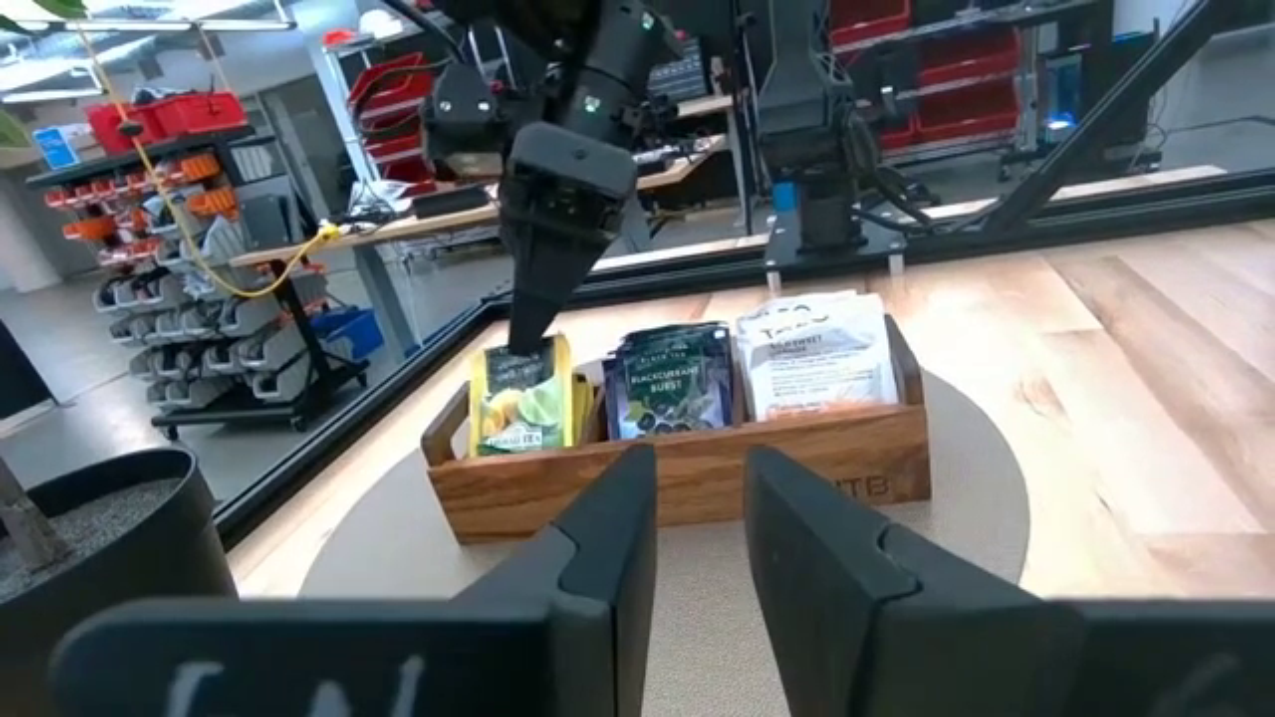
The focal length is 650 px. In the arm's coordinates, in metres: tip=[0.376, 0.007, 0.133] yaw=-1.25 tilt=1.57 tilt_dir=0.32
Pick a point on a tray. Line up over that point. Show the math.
Tray: at (861, 447)
Going straight down, the gripper lands: below the image
Error right in the image ≈ 0.071 m
Error up in the image ≈ 0.160 m
Image right, in the arm's axes = (cos(yaw), sin(yaw)) = (cos(-1.25), sin(-1.25)) = (0.315, -0.949)
Image up, in the arm's axes = (-sin(yaw), cos(yaw)) = (0.949, 0.315)
Move = error right × image right + error up × image up = 0.071 × (0.315, -0.949) + 0.160 × (0.949, 0.315) = (0.174, -0.017) m
Goal = tip + move = (0.376, 0.007) + (0.174, -0.017) = (0.550, -0.010) m
Length of the move = √(0.174² + (-0.017)²) = 0.175 m
Lined up before moving (within 0.02 m)? 0.175 ≥ 0.02, so no
